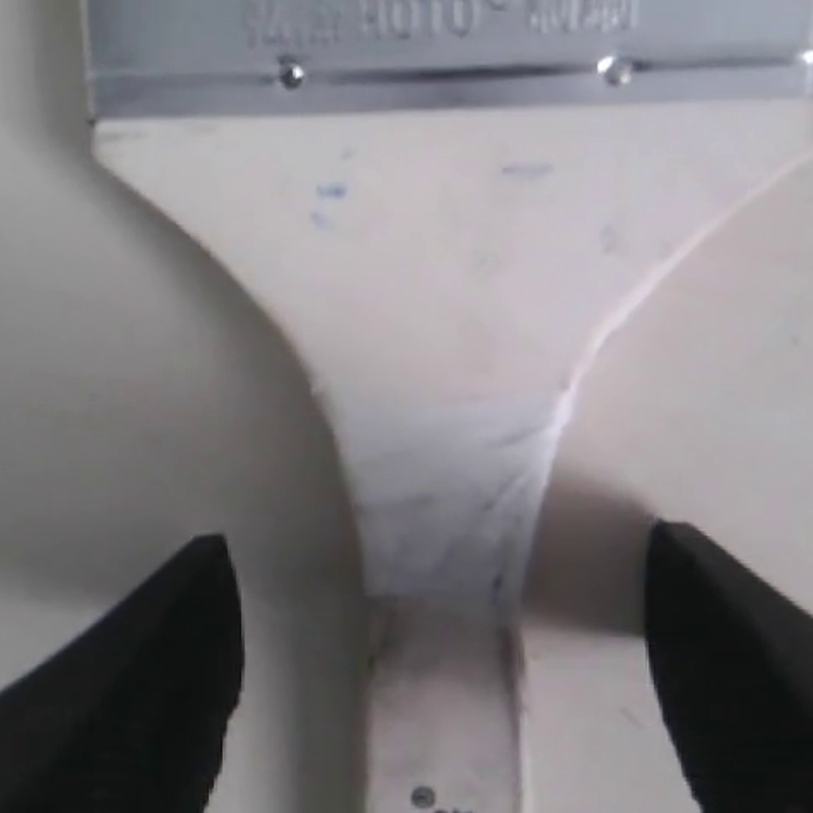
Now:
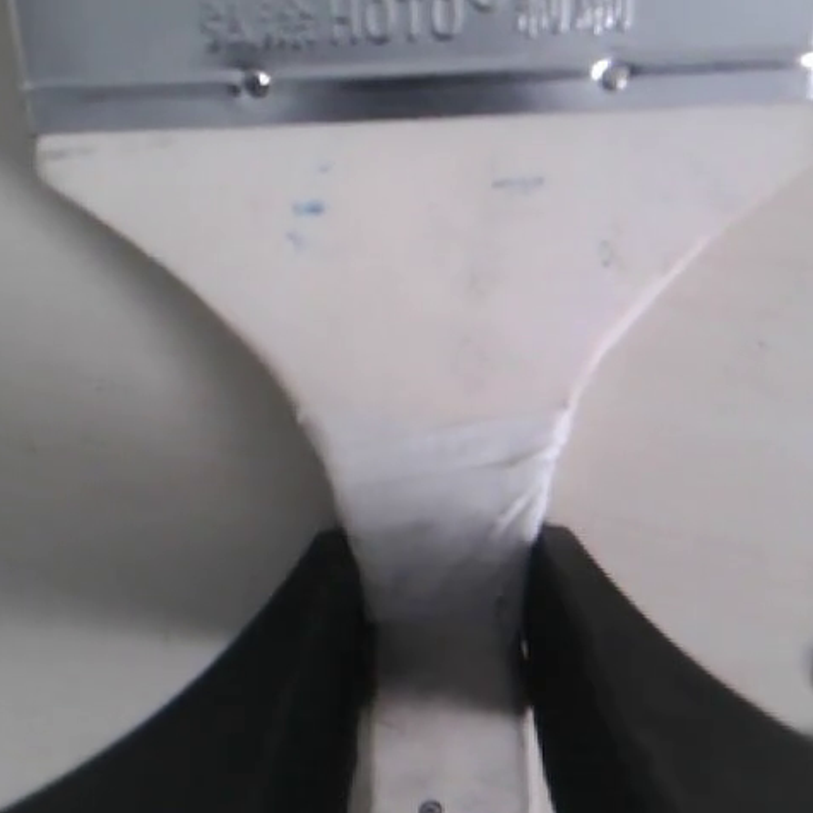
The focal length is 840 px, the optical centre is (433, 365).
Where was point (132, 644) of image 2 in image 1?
hidden
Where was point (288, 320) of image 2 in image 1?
[315, 292]
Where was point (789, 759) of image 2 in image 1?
on the gripper
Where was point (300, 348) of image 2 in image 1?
[325, 320]
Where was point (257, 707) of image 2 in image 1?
on the gripper
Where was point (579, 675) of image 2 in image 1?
on the gripper
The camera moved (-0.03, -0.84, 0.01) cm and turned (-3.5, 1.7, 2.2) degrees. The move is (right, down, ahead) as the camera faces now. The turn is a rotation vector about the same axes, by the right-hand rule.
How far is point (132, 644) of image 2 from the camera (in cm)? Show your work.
Same point in image 1: hidden, so can't triangulate
Depth ≈ 11.8 cm
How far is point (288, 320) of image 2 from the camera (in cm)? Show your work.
Same point in image 1: (315, 292)
Lens distortion: small
Corrected for the turn = (315, 292) rotated by (3.5, -1.7, -2.2) degrees = (285, 245)
Parallax in y = 245 - 320 = -75 px
Pixels from centre = 245 - 365 = -120 px
Depth = (focal length * move down - pixels from centre * move ahead) / parallax = (840 * (-0.84) - (-120) * 0.01) / (-75) = (-705.6 - (-1.2)) / (-75) = -704.4 / (-75) = 9.4 cm
